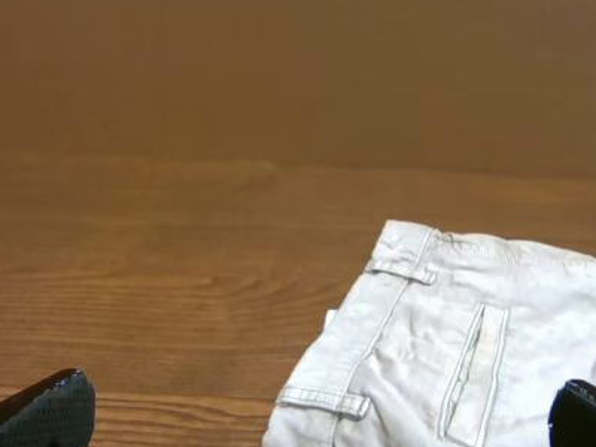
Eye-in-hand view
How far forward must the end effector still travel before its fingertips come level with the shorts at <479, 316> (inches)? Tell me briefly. 7.7 inches along the approach axis.
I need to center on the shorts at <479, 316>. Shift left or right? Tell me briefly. Right, no doubt.
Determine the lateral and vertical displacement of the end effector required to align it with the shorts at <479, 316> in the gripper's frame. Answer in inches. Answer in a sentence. Shift 4.1 inches right and 5.0 inches down.
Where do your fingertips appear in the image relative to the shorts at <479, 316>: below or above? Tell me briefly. The fingertips appear below the shorts at <479, 316> in the image.
